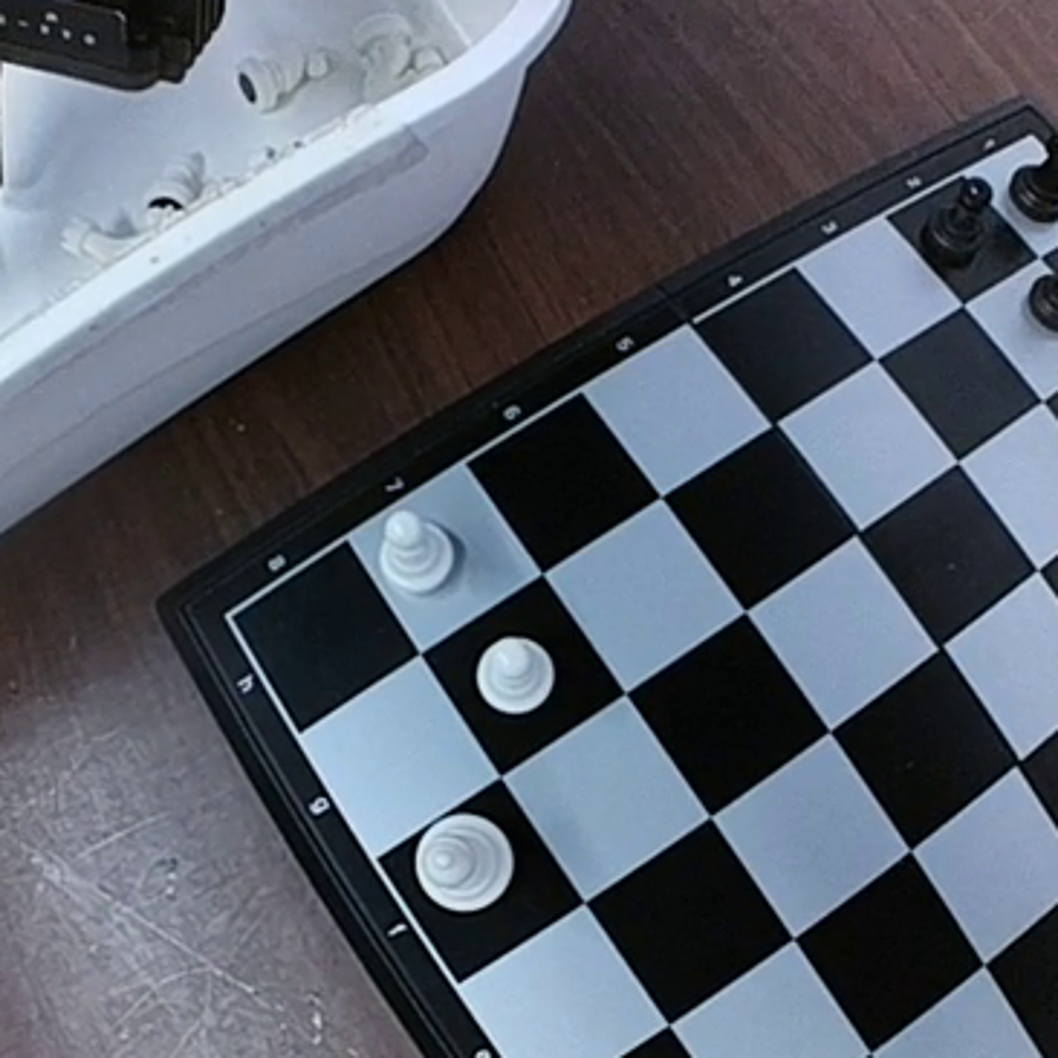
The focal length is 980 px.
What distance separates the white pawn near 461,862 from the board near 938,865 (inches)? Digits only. 4.0
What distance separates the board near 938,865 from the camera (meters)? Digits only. 0.196
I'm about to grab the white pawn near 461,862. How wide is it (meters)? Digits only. 0.019
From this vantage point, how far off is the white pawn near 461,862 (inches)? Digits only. 7.6
